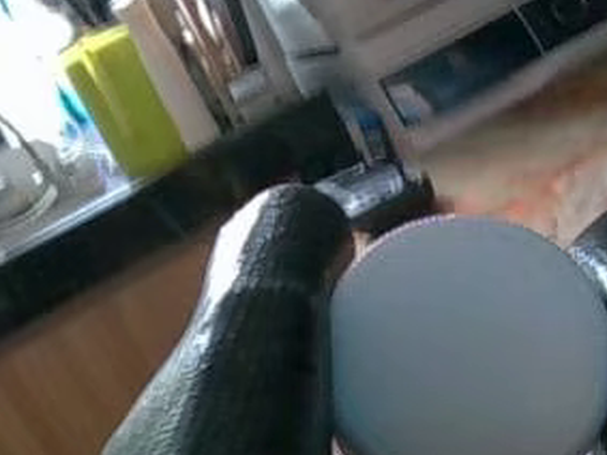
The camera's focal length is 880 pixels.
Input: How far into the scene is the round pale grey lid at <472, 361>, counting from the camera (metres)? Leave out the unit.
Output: 0.078
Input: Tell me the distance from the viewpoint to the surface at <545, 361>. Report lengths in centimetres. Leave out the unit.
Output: 7.7
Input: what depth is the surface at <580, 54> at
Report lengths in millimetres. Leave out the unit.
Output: 1103
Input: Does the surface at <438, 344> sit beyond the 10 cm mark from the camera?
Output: no
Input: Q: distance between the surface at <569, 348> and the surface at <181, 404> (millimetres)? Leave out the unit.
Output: 35
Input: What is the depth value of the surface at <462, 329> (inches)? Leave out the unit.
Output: 3.1
